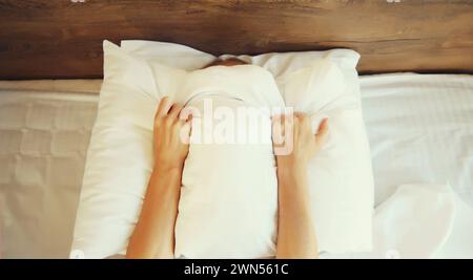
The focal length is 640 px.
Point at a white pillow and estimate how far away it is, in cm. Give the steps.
Position in the image: (135, 153)
Endpoints: (90, 147), (368, 164)
Apparent span = √((368 − 90)² + (164 − 147)²) = 279 px
Real span ≈ 64.0 cm
Depth = focal length × real span ÷ apparent span = 640 × 64.0 ÷ 279 = 146.8 cm
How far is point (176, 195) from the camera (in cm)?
143.9
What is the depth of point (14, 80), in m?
1.816
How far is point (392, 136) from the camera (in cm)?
170.2
